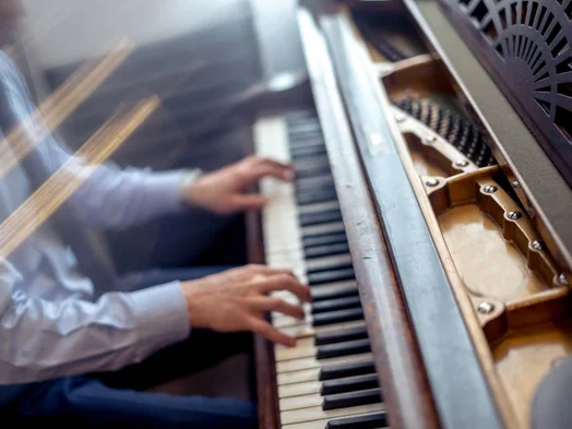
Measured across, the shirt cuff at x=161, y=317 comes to 0.10 m.
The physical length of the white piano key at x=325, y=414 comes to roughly 0.14 m.
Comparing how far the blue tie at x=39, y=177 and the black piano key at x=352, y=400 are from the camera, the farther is the blue tie.
